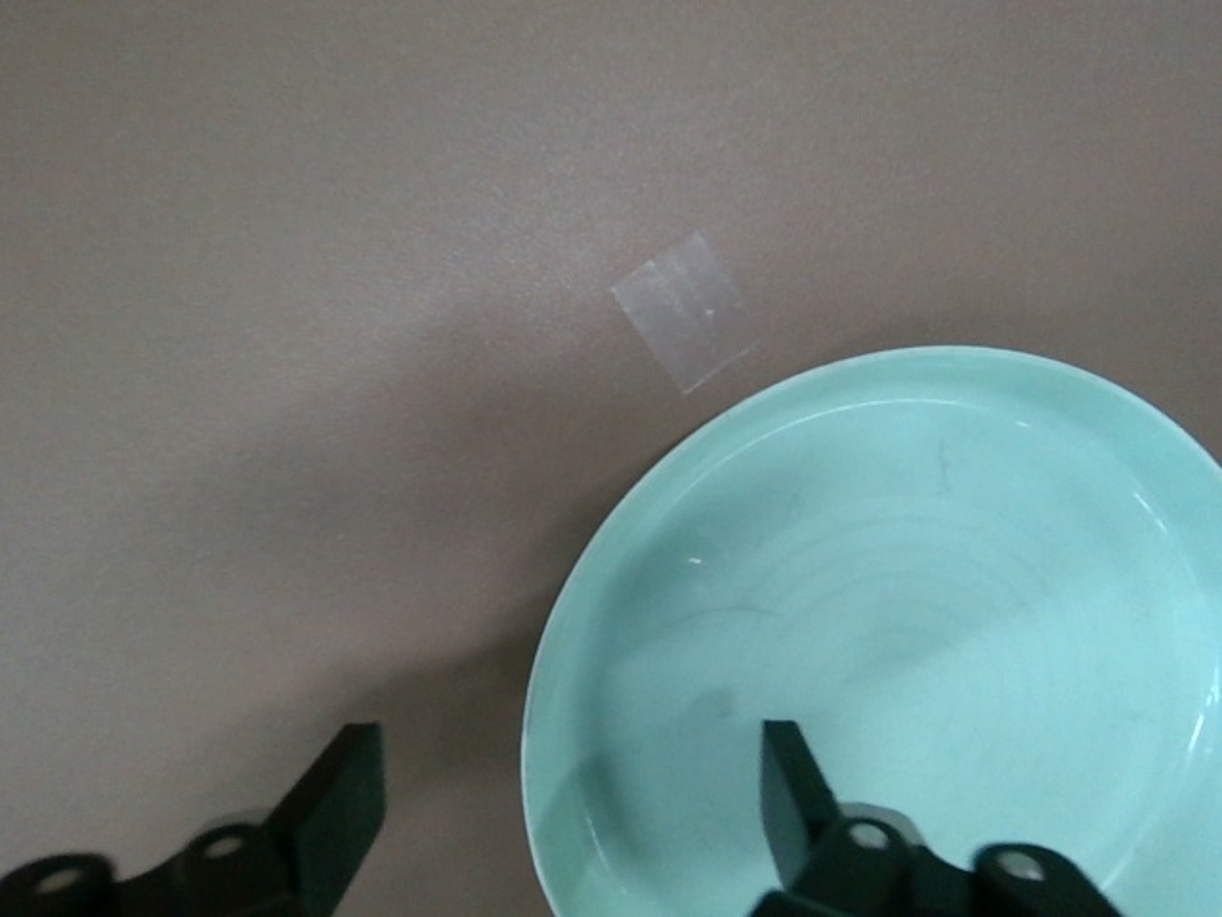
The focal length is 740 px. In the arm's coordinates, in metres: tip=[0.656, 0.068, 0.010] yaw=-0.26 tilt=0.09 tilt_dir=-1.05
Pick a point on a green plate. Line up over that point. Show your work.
Green plate: pixel (936, 554)
Going straight down, the gripper lands at: (570, 724)
Gap right in the picture ~ 0.091 m
Gap up in the picture ~ 0.036 m
Picture right, in the arm's axes = (cos(yaw), sin(yaw)) = (cos(-0.26), sin(-0.26)) = (0.966, -0.257)
Picture up, in the arm's axes = (-sin(yaw), cos(yaw)) = (0.257, 0.966)
Move = gap right * picture right + gap up * picture up = 0.091 * (0.966, -0.257) + 0.036 * (0.257, 0.966) = (0.097, 0.011) m
Target = tip + move = (0.656, 0.068) + (0.097, 0.011) = (0.753, 0.079) m
Length of the move = sqrt(0.097**2 + 0.011**2) = 0.098 m
Lined up before the move (within 0.02 m)? 0.098 >= 0.02, so no
